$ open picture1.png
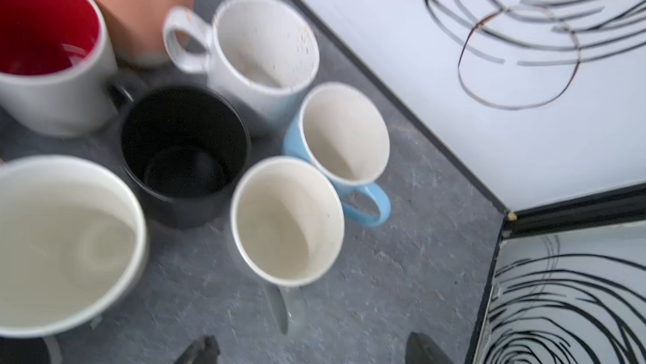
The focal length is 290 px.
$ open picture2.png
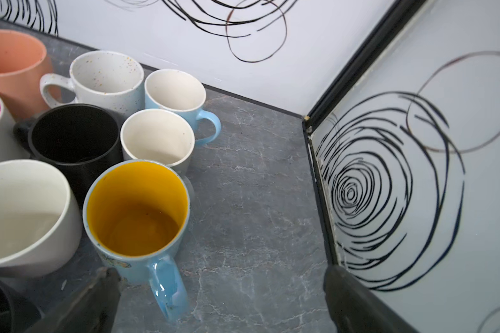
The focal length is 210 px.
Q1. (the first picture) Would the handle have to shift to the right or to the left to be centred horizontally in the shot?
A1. right

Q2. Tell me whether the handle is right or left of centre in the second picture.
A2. left

